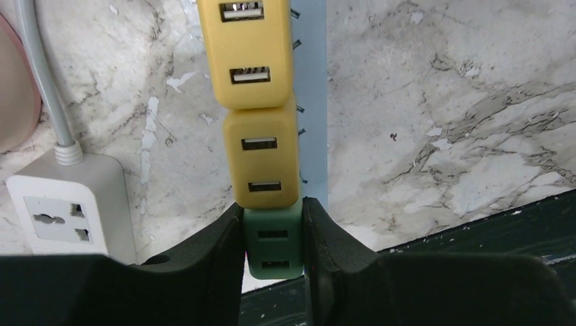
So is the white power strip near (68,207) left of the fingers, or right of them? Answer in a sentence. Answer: Pretty sure it's left.
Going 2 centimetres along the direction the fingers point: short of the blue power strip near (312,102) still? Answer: Yes.
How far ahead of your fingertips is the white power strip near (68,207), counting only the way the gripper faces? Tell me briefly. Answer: Roughly 1.1 centimetres.
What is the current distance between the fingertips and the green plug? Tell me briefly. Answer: 3.0 centimetres in a straight line.
